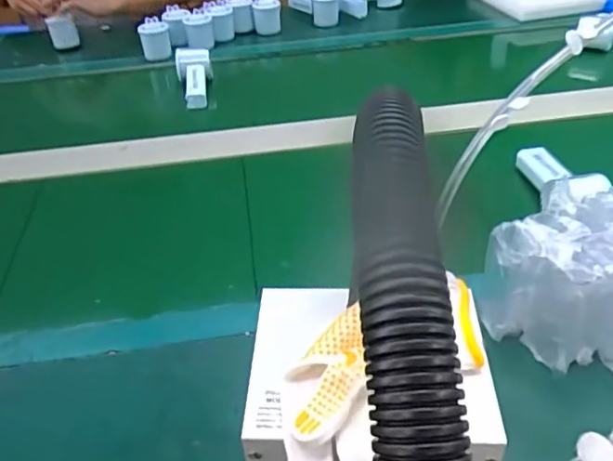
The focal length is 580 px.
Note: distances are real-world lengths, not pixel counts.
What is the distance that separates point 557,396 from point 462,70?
1323 millimetres

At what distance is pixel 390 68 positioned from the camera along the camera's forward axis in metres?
1.58

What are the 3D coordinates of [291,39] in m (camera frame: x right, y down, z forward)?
(-0.034, -0.427, 1.297)

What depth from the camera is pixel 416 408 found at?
0.16 m

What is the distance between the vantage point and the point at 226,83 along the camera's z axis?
1294 millimetres

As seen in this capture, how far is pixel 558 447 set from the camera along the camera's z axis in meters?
0.44

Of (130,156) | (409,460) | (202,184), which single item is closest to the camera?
(409,460)

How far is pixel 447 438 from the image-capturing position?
161 millimetres

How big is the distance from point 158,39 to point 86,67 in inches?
13.14

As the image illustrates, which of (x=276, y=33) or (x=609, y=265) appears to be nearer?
(x=609, y=265)

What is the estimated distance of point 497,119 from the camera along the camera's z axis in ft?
1.34

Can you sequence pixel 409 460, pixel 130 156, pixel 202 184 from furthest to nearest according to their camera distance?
pixel 202 184 → pixel 130 156 → pixel 409 460

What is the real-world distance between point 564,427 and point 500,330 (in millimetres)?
96

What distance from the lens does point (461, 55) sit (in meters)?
1.62

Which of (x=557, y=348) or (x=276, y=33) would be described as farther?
(x=276, y=33)

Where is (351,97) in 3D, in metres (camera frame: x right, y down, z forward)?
(0.121, -0.357, 1.553)

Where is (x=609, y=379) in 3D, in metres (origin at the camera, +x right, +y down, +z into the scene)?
(0.257, 0.126, 0.491)

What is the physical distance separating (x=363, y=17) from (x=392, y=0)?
10.8cm

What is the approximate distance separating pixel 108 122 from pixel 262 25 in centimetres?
52.5

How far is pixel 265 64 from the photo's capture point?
133.0 cm

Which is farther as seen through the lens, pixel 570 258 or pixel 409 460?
pixel 570 258

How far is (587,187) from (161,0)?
1.21m

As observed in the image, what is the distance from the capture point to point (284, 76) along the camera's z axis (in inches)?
54.75
